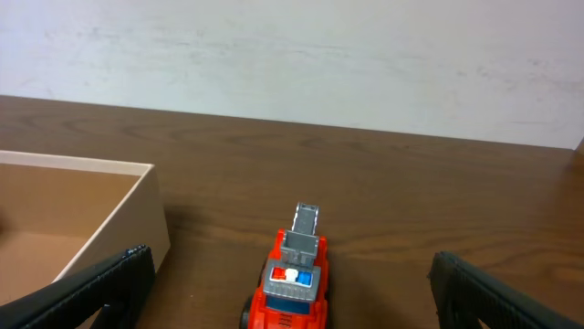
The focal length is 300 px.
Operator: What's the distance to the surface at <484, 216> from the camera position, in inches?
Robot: I'd say 15.6 inches.
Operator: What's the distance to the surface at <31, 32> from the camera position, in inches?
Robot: I'd say 21.8 inches.
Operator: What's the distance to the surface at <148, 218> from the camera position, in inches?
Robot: I'd say 10.3 inches.
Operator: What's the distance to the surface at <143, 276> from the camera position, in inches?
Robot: I'd say 3.7 inches.
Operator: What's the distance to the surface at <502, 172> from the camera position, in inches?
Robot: I'd say 19.8 inches.
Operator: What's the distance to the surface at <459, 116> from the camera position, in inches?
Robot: I'd say 22.7 inches.
